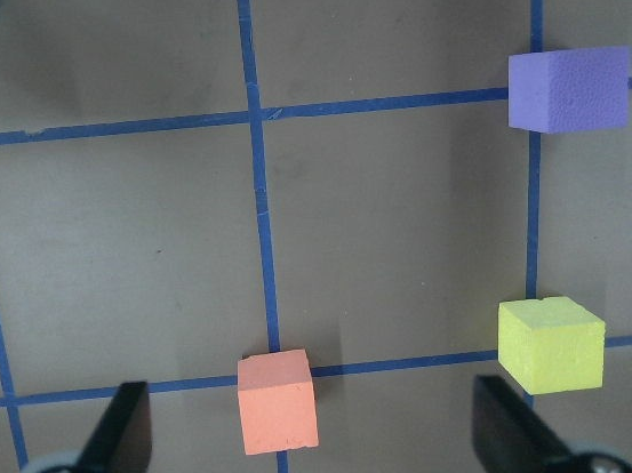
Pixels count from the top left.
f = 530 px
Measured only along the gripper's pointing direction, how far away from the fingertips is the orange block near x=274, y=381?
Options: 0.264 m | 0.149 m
0.264 m
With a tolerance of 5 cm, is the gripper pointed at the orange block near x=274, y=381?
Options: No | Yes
No
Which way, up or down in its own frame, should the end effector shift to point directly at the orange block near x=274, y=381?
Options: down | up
down
